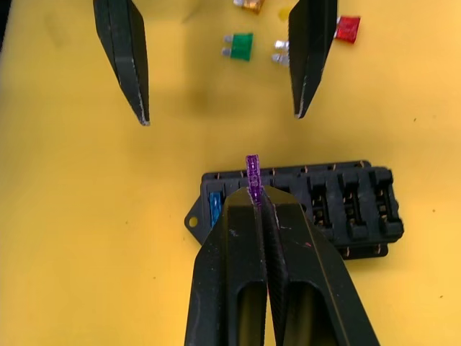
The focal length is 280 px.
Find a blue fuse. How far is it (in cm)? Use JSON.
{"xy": [215, 196], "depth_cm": 12.5}
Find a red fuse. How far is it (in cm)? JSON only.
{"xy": [348, 24], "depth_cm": 17.9}
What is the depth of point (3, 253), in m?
0.143
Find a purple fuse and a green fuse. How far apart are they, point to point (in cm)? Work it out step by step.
Purple fuse: pixel (253, 173), depth ≈ 10.5 cm
Green fuse: pixel (242, 41), depth ≈ 17.4 cm
Gap in the image plane ≈ 8.2 cm
Depth gap = 17.4 - 10.5 = 6.9 cm
Distance = √(gap in the image plane² + depth gap²) = √(8.2² + 6.9²) = 10.7 cm
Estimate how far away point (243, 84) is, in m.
0.170
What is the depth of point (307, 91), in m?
0.127
